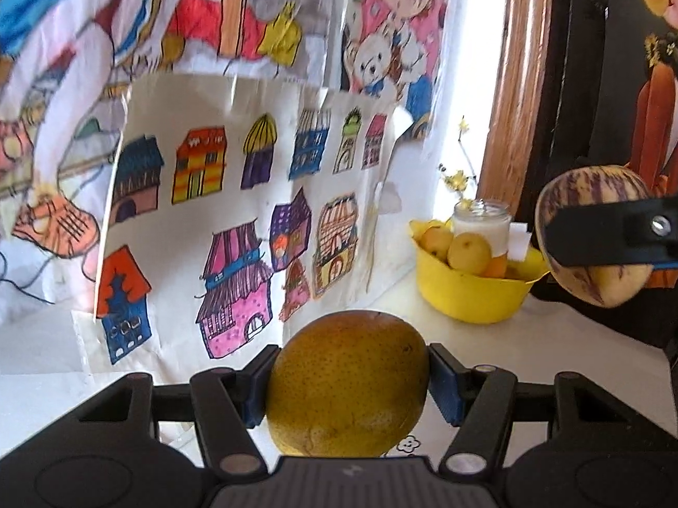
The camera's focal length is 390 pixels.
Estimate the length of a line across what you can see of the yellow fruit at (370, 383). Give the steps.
Real size ≈ 5.0 cm
Opposite edges: (268, 382), (427, 384)
Size in the image = √((427 − 268)² + (384 − 382)²) = 159 px
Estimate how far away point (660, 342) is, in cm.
105.8
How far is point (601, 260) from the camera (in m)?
0.097
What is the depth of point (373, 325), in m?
0.117
